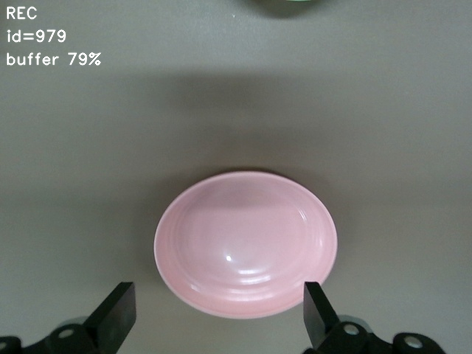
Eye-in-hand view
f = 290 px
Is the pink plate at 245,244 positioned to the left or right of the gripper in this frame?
Right
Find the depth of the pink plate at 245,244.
331 millimetres
